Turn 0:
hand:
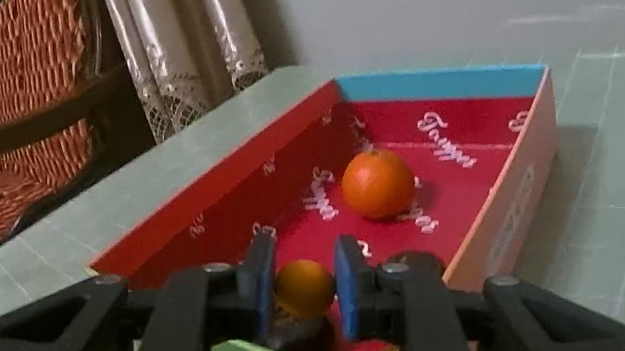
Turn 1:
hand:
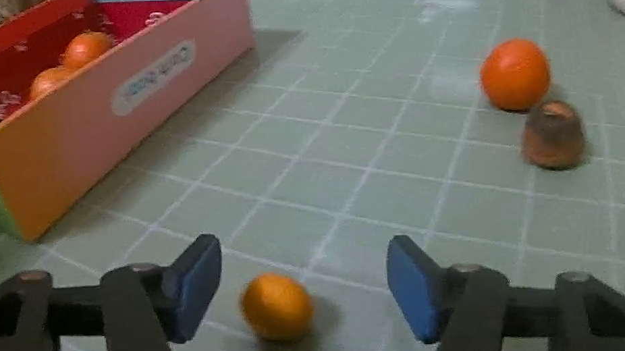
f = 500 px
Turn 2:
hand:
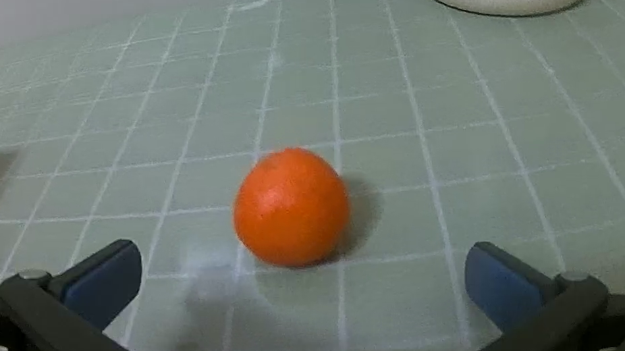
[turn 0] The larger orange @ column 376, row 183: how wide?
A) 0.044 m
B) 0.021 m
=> A)
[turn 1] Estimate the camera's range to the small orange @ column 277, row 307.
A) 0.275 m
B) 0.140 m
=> B)
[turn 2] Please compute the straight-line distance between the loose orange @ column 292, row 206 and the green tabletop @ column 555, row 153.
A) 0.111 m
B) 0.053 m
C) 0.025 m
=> A)
